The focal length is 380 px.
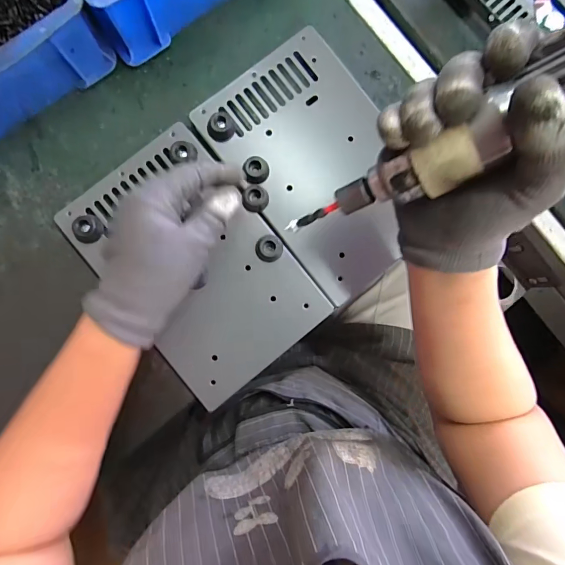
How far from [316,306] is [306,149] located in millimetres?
148

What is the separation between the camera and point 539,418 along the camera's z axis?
32.6 cm

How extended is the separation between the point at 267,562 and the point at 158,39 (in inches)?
17.12

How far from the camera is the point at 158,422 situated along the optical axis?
360 millimetres

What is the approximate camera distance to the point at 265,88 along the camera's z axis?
365mm

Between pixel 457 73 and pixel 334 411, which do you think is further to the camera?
pixel 334 411

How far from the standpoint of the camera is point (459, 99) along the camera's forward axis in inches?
6.99

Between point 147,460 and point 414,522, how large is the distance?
1.080ft

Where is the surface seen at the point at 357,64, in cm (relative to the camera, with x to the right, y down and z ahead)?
(7.6, -22.0, 38.7)

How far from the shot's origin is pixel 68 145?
368 millimetres

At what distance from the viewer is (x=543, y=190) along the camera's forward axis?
18.0 centimetres

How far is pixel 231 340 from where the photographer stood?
1.164 feet

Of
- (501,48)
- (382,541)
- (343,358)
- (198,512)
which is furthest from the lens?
(343,358)

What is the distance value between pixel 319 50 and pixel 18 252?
1.131 ft

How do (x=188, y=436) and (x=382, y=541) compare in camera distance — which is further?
(x=188, y=436)

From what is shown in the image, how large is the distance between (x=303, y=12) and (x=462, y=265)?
315 millimetres

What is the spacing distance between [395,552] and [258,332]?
0.634 feet

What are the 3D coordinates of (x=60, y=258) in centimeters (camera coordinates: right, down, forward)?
(-20.9, -2.3, 36.1)

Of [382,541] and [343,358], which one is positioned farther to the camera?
[343,358]

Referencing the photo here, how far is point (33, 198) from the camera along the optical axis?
36.7 centimetres

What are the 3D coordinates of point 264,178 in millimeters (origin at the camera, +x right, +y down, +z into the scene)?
(-16, -96, 356)

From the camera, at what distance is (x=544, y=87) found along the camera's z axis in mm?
156

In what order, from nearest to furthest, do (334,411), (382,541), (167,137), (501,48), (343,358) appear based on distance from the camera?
(501,48)
(382,541)
(167,137)
(334,411)
(343,358)
